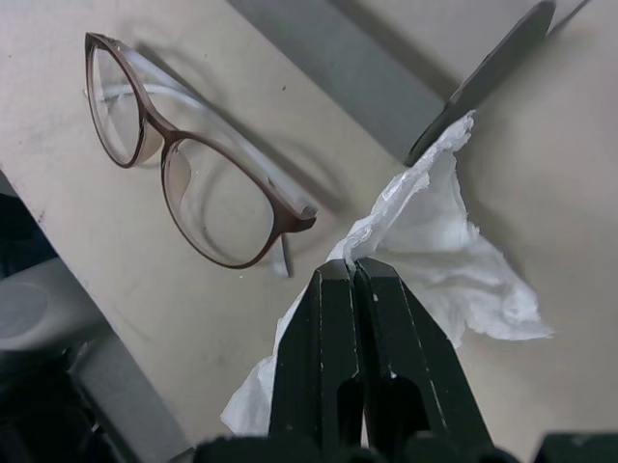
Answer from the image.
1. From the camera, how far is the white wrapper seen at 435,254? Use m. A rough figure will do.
0.11 metres
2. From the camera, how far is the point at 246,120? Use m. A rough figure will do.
0.15 metres
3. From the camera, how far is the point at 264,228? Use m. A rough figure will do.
0.14 metres
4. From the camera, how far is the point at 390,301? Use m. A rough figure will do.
0.08 metres
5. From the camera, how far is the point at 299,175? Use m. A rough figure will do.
0.14 metres
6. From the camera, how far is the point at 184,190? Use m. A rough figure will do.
0.15 metres
